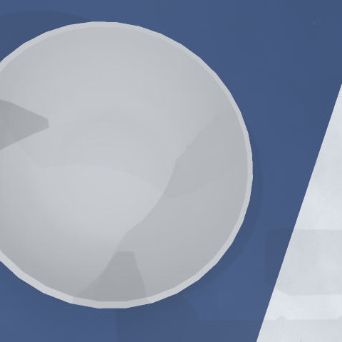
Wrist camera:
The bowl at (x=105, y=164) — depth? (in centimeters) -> Approximately 19.9 cm.
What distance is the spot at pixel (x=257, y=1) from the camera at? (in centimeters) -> Approximately 26.1 cm.
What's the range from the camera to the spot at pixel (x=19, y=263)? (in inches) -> Approximately 5.9 in.
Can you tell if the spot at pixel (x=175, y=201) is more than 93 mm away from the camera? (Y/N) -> Y.
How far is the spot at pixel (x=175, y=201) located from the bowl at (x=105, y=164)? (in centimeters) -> Approximately 4.7 cm.
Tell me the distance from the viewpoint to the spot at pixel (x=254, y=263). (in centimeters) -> Approximately 21.9 cm.
